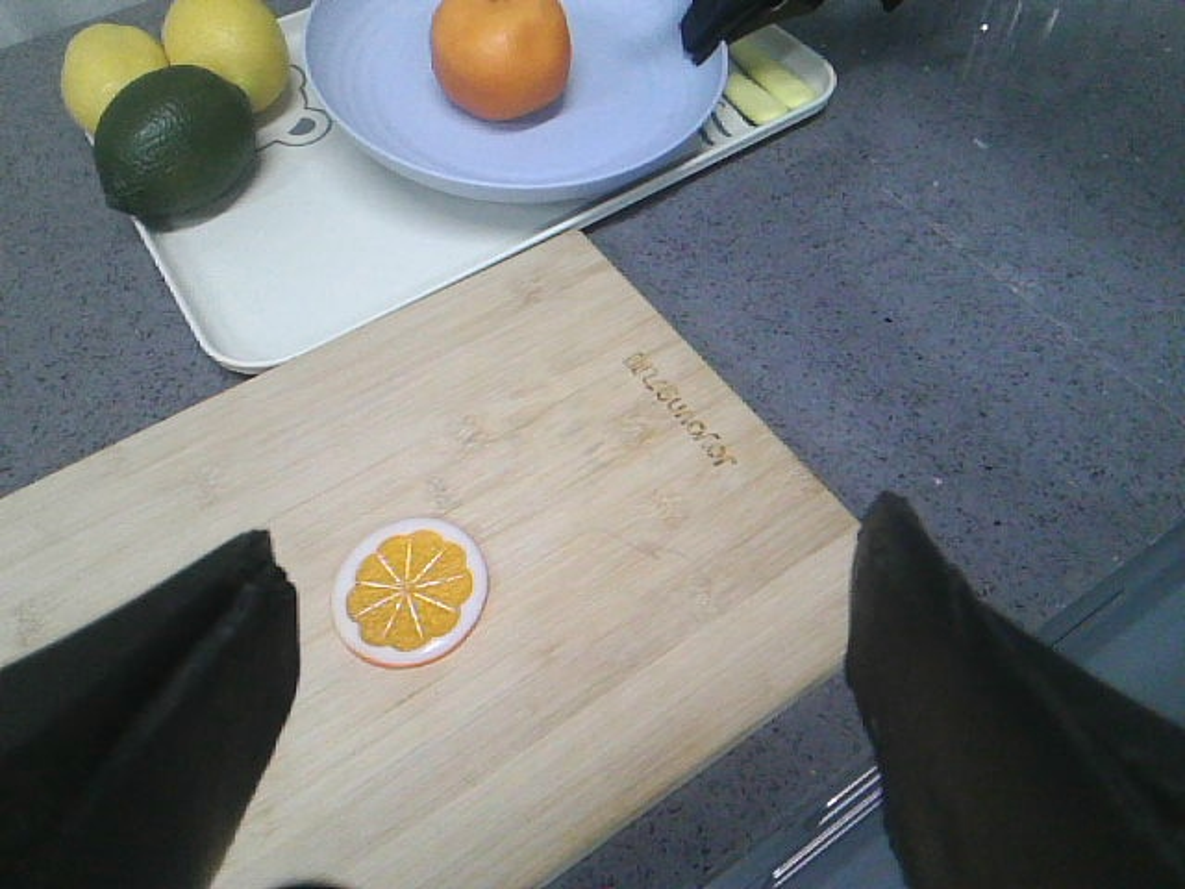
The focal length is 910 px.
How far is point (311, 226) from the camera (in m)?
0.473
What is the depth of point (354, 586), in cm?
33.4
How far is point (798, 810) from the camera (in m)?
0.302
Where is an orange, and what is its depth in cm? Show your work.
Position in the image: (500, 50)
Endpoints: (432, 60), (569, 60)
Size in the image = 569 - 432 = 137 px
Real size ≈ 7.1 cm
Distance = focal length * real size / size in the image = 910 * 7.1 / 137 = 47.2 cm
